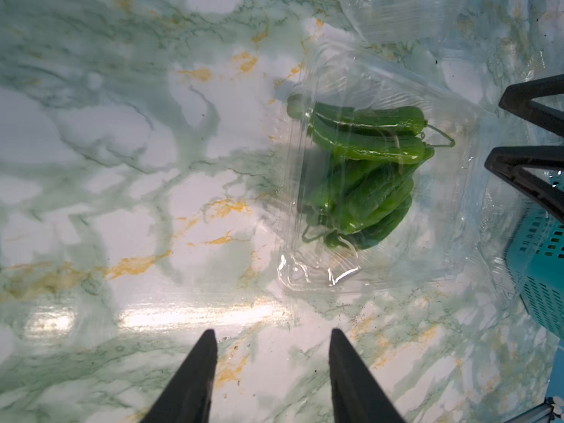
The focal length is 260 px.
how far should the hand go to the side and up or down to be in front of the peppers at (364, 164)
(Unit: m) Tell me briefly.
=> Move 0.07 m right and 0.02 m up.
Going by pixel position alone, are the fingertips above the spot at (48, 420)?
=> Yes.
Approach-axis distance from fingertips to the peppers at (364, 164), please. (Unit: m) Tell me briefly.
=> 0.12 m from the fingertips.
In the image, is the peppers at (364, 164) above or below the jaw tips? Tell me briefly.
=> The peppers at (364, 164) appears above the jaw tips in the image.
